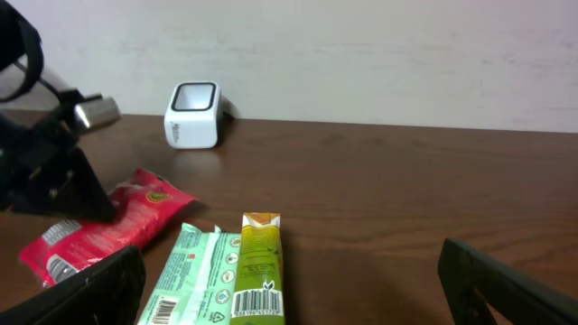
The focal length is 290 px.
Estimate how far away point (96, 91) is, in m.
0.64
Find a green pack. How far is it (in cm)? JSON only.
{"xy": [190, 301], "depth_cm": 24.2}
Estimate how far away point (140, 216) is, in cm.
30.8
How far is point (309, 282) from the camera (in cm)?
28.3
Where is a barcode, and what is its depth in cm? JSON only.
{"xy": [259, 301], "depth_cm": 20.2}
